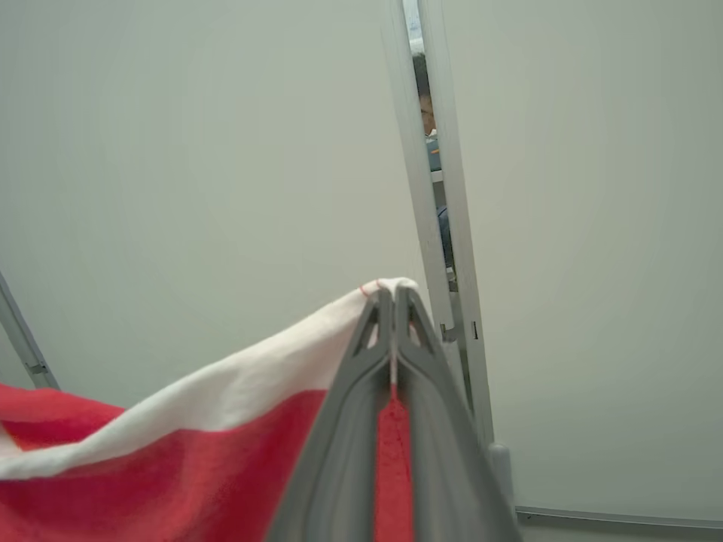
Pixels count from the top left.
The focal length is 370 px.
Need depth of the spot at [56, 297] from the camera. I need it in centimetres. 84.1 centimetres
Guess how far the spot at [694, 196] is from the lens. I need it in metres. 0.496 metres
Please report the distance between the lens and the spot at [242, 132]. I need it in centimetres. 63.1 centimetres
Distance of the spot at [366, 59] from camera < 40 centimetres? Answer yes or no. no
